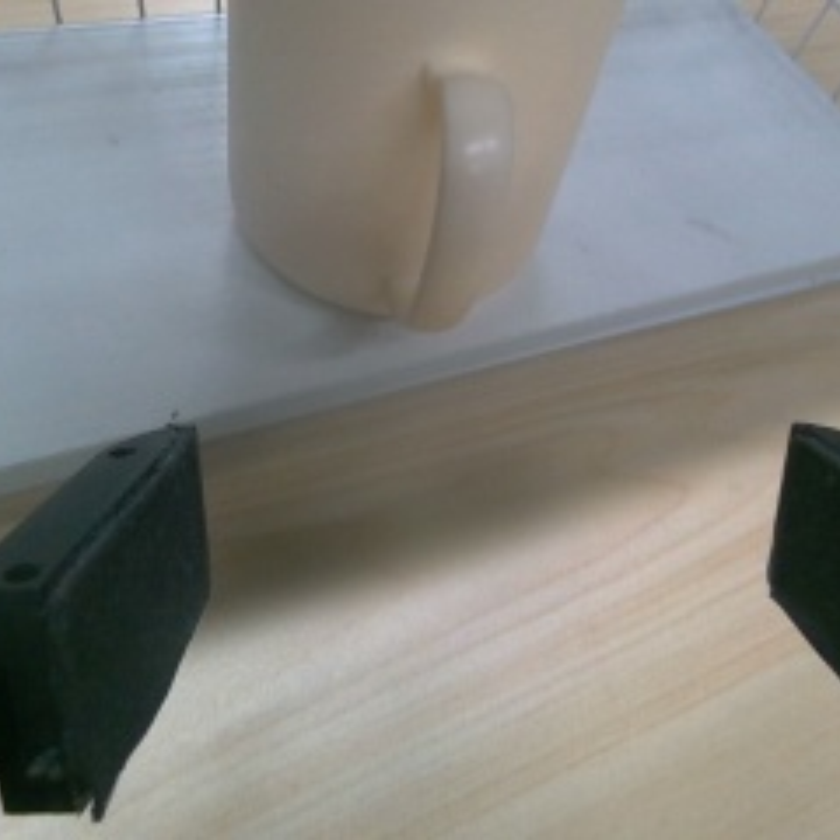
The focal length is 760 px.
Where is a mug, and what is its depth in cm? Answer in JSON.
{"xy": [414, 148], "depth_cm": 14.6}
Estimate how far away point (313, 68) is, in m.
0.14
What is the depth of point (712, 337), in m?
0.23
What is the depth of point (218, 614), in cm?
16.4
